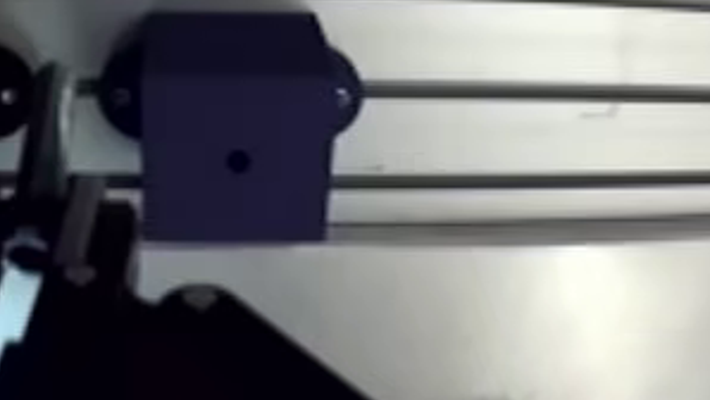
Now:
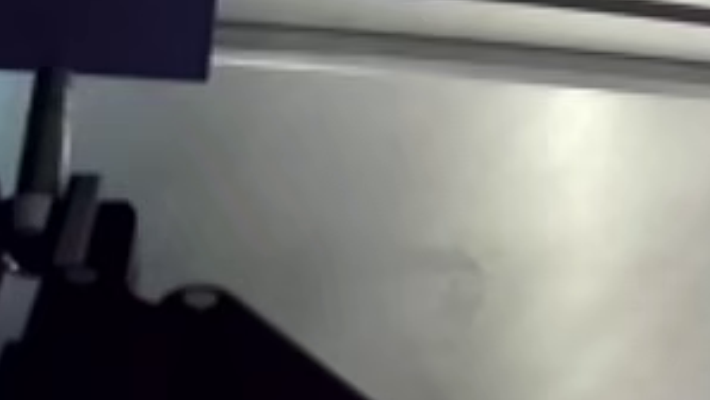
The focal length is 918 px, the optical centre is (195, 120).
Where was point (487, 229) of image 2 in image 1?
[522, 376]
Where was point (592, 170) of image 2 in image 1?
[597, 314]
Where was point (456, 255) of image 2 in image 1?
out of view
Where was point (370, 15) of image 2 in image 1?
[421, 209]
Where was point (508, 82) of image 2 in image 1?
[525, 246]
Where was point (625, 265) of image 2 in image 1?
[637, 397]
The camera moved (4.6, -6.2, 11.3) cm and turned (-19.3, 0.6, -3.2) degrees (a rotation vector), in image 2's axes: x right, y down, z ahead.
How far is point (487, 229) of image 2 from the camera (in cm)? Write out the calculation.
Match in image 1: (522, 376)
Lens distortion: too large to triangulate
Depth ≈ 40.0 cm
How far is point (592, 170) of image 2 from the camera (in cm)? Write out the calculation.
Match in image 1: (597, 314)
Lens distortion: too large to triangulate
Depth ≈ 36.9 cm
